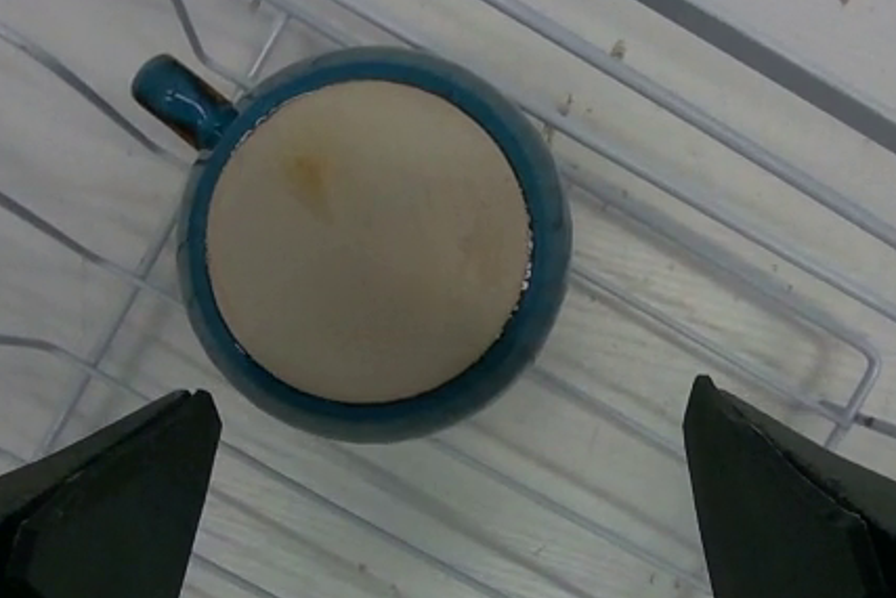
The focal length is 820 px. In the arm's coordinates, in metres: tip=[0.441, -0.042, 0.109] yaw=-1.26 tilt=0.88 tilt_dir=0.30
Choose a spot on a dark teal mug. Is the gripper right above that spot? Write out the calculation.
Dark teal mug: at (370, 240)
Spot straight below the gripper: (444, 444)
Gap right in the image ≈ -0.014 m
Gap up in the image ≈ 0.039 m
Image right, in the arm's axes = (cos(yaw), sin(yaw)) = (cos(-1.26), sin(-1.26)) = (0.306, -0.952)
Image up, in the arm's axes = (-sin(yaw), cos(yaw)) = (0.952, 0.306)
Move = gap right · image right + gap up · image up = -0.014 · (0.306, -0.952) + 0.039 · (0.952, 0.306) = (0.033, 0.025) m
Target = tip + move = (0.441, -0.042) + (0.033, 0.025) = (0.474, -0.017) m
Distance to move = √(0.033² + 0.025²) = 0.041 m
Lined up (within 0.02 m)? 0.041 ≥ 0.02, so no
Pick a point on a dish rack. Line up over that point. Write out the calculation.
Dish rack: at (811, 334)
Spot straight below the gripper: (444, 444)
Gap right in the image ≈ 0.108 m
Gap up in the image ≈ 0.024 m
Image right, in the arm's axes = (cos(yaw), sin(yaw)) = (cos(-1.26), sin(-1.26)) = (0.306, -0.952)
Image up, in the arm's axes = (-sin(yaw), cos(yaw)) = (0.952, 0.306)
Move = gap right · image right + gap up · image up = 0.108 · (0.306, -0.952) + 0.024 · (0.952, 0.306) = (0.056, -0.095) m
Target = tip + move = (0.441, -0.042) + (0.056, -0.095) = (0.497, -0.137) m
Distance to move = √(0.056² + (-0.095)²) = 0.110 m
Lined up already (within 0.02 m)? 0.110 ≥ 0.02, so no
